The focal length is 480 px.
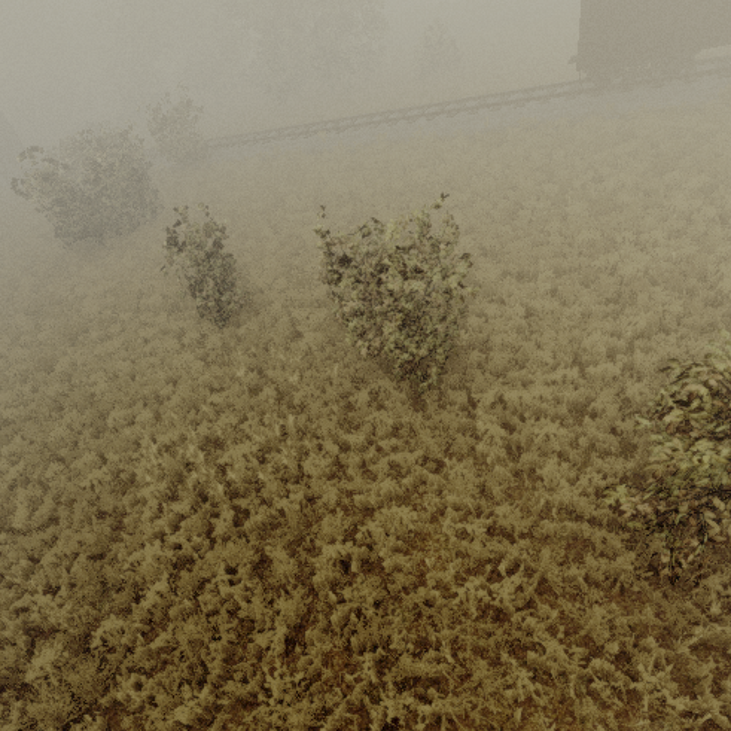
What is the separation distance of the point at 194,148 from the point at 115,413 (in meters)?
23.0

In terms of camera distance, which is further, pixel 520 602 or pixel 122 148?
pixel 122 148

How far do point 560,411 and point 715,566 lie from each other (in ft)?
11.2

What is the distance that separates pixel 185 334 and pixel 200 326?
0.84 metres

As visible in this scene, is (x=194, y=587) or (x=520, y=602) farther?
(x=194, y=587)

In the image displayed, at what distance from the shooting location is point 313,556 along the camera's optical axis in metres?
8.19

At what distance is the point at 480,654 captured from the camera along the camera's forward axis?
21.4ft

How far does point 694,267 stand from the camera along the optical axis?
11.7 meters

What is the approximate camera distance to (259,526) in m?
8.78

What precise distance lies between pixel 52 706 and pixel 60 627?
120 centimetres

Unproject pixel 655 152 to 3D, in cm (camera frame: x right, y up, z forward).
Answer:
(960, 701, 1726)

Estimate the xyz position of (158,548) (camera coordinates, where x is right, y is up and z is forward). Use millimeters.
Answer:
(-3887, -3442, 8420)

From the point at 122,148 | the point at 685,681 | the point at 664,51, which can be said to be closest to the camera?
the point at 685,681

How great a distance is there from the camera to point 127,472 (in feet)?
34.3

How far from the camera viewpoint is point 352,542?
25.4ft

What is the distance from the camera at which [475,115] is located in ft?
77.2

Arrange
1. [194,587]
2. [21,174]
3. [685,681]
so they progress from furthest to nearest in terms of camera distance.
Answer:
[21,174], [194,587], [685,681]

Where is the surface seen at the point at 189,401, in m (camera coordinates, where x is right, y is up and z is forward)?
(-4.55, -0.95, 11.91)

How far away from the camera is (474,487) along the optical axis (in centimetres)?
816

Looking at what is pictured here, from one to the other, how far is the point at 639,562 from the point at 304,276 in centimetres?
1248

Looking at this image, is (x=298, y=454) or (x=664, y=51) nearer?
(x=298, y=454)

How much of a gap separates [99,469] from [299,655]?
6.29 meters

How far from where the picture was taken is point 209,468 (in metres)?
10.2
